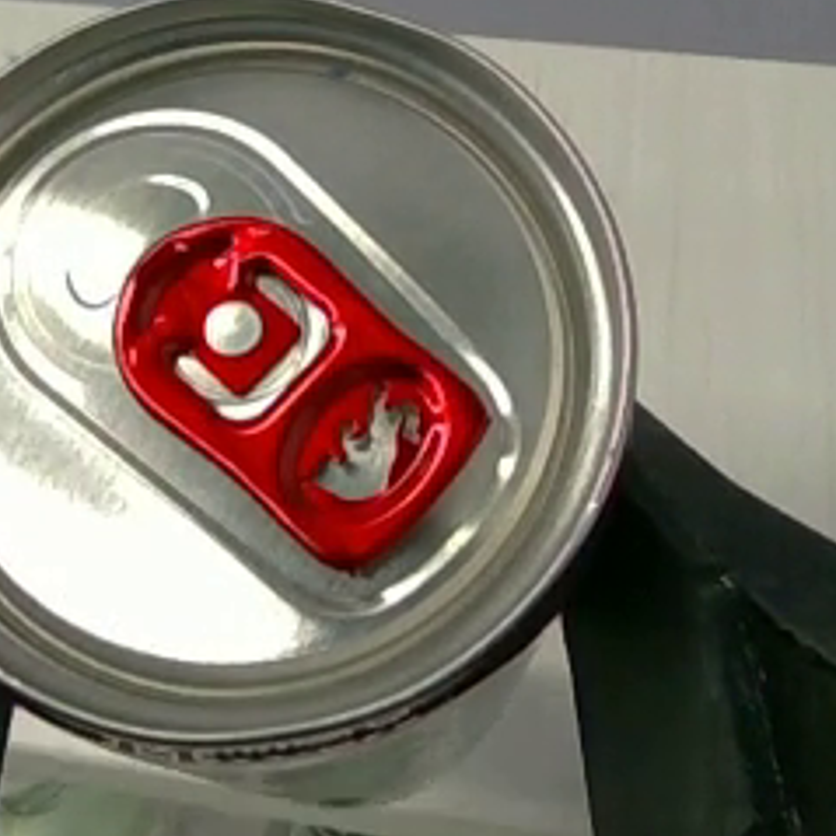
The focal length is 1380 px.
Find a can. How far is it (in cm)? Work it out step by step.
Location: (243, 327)
Edge pixels: (113, 745), (358, 12)
Apparent span = sqrt((358 - 113)^2 + (745 - 12)^2) = 773 px
Actual span ≈ 5.0 cm
Depth = focal length * actual span / apparent span = 1380 * 5.0 / 773 = 8.9 cm
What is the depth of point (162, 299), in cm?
8.9
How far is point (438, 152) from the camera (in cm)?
9.5
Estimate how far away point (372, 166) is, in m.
0.094
